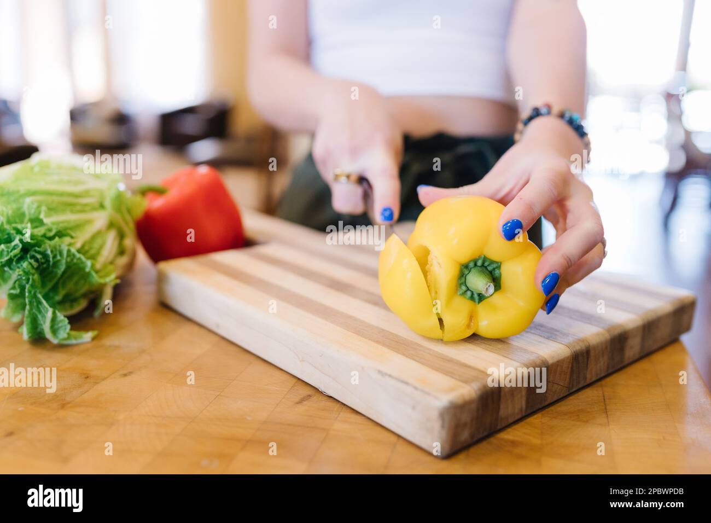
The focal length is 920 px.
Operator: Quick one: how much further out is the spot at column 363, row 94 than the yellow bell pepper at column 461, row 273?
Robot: About 156 mm
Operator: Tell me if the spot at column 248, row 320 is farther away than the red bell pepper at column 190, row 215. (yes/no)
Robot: No
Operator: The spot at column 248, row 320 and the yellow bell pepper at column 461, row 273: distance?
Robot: About 144 mm
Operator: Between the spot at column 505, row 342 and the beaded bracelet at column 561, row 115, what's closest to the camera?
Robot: The spot at column 505, row 342
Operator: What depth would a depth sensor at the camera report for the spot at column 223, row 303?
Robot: About 604 mm
